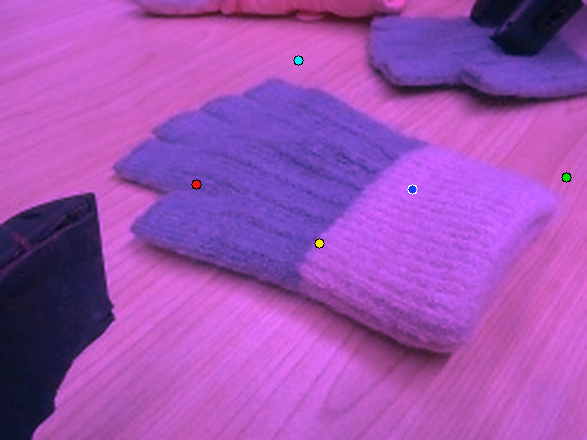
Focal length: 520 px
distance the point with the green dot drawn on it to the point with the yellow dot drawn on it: 10.9 centimetres
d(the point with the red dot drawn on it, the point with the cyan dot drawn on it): 12.7 centimetres
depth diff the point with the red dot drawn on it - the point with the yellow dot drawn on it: 3.7 centimetres
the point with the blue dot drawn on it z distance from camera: 17.0 centimetres
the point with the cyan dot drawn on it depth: 29.3 centimetres
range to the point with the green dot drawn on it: 20.0 centimetres
